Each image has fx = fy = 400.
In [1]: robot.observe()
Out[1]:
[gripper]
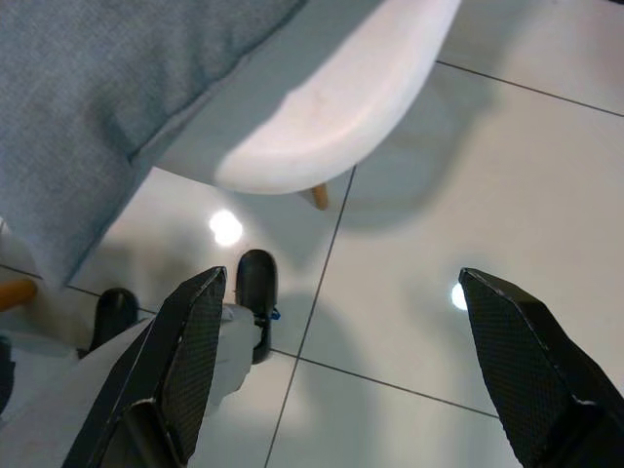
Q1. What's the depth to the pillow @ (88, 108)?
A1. 190 millimeters.

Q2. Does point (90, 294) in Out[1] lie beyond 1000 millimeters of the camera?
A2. No.

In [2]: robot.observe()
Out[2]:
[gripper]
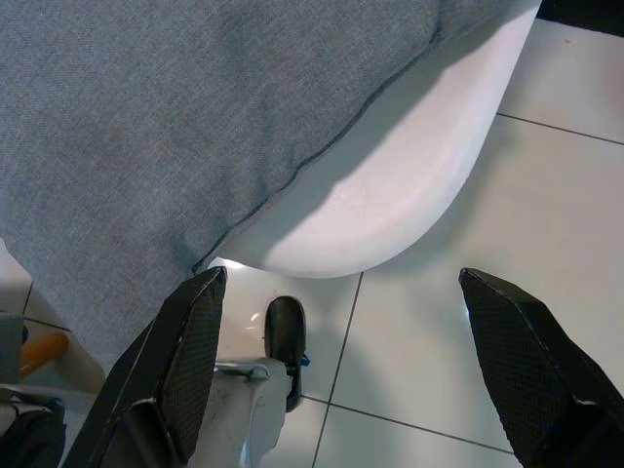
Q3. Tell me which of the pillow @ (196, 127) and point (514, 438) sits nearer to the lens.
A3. Point (514, 438).

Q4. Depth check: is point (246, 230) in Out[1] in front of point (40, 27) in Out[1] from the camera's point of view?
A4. No.

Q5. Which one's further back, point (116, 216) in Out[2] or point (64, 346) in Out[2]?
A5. Point (64, 346) in Out[2].

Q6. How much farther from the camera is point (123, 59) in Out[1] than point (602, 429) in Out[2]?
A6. 124 millimeters.

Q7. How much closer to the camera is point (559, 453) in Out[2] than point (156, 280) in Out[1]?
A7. 610 millimeters.

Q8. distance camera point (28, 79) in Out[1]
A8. 184 millimeters.

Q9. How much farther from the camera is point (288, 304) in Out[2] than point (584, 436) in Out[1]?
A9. 597 millimeters.

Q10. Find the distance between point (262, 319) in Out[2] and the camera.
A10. 680 millimeters.

